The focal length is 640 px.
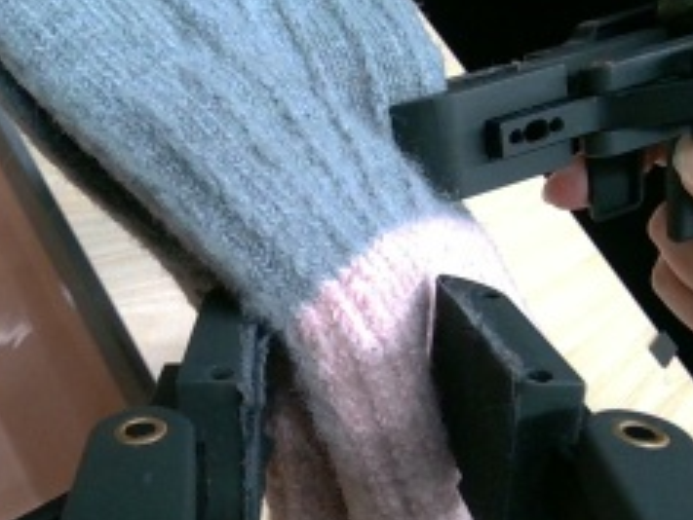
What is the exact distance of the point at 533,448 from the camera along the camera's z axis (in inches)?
2.98

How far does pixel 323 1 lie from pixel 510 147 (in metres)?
0.052

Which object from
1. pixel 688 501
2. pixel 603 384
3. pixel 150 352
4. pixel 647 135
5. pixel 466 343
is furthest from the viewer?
pixel 603 384

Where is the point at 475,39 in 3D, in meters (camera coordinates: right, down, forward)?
(0.151, -0.262, 0.782)

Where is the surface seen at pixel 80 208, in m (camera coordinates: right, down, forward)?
(-0.124, -0.024, 0.289)

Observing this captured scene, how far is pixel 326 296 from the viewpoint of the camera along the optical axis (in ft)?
0.313

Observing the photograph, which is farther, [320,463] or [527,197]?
[527,197]

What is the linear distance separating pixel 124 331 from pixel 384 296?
0.093 meters

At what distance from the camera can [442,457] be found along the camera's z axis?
9.9cm

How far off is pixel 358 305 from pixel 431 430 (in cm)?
2.3

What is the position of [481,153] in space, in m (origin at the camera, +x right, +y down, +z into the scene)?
(0.030, -0.024, 0.147)

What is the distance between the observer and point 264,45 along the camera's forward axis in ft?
0.406

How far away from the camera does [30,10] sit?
8.8cm

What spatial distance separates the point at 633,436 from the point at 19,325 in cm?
18.2

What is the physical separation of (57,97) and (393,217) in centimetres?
6.1

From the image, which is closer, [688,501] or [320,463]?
[688,501]

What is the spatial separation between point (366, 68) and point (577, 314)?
43.1cm

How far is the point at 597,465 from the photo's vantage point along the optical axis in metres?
0.066

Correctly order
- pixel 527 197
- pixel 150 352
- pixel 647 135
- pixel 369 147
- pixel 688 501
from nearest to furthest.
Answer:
pixel 688 501 → pixel 369 147 → pixel 647 135 → pixel 150 352 → pixel 527 197

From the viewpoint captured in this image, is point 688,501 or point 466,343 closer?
point 688,501

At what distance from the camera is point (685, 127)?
0.144 metres

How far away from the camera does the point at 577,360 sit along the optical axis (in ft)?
1.585

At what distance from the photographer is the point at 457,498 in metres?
0.098
